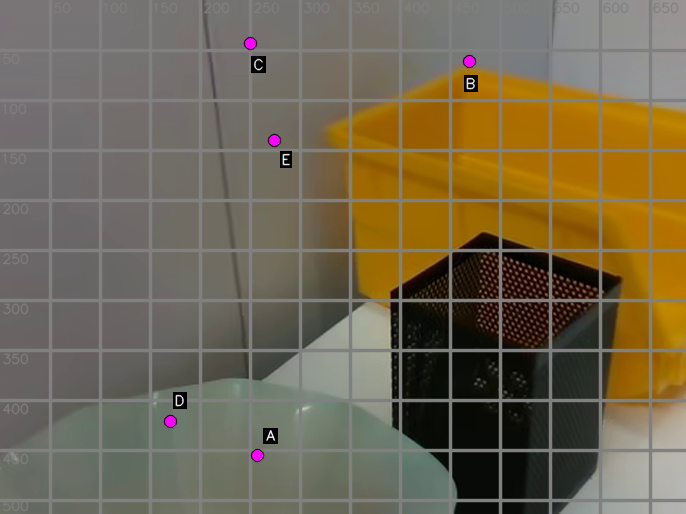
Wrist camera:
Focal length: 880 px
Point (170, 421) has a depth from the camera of 15.6 inches.
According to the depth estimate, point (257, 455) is 15.6 inches from the camera.
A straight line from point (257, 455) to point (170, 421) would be 1.7 inches long.
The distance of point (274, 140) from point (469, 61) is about 8.7 inches.
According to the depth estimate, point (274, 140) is 19.7 inches from the camera.
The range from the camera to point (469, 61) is 25.9 inches.
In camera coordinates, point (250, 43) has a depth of 18.3 inches.
